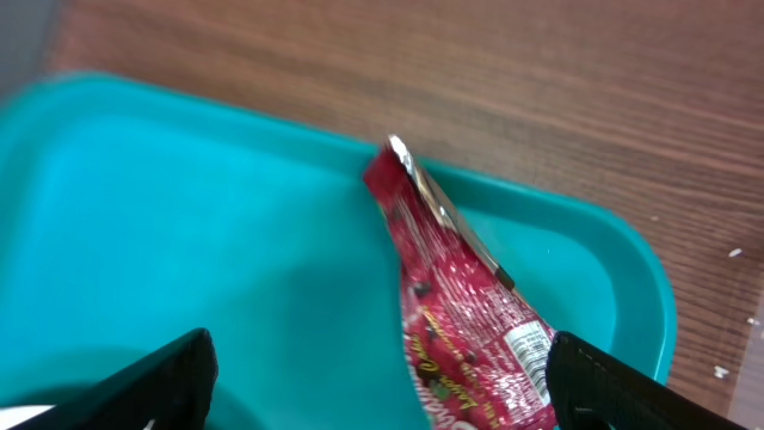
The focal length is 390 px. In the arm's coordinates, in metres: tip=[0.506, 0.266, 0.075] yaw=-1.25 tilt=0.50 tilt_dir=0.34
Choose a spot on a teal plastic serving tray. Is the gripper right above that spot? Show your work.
Teal plastic serving tray: pixel (192, 220)
Where the gripper would land: (381, 304)
Error right in the image ≈ -0.087 m
Error up in the image ≈ 0.037 m
Image right, in the arm's axes = (cos(yaw), sin(yaw)) = (cos(-1.25), sin(-1.25)) = (0.315, -0.949)
Image up, in the arm's axes = (-sin(yaw), cos(yaw)) = (0.949, 0.315)
Move = error right × image right + error up × image up = -0.087 × (0.315, -0.949) + 0.037 × (0.949, 0.315) = (0.008, 0.094) m
New position = tip + move = (0.506, 0.266) + (0.008, 0.094) = (0.514, 0.360) m
Length of the move = √(0.008² + 0.094²) = 0.094 m
Lined up (within 0.02 m)? 0.094 ≥ 0.02, so no
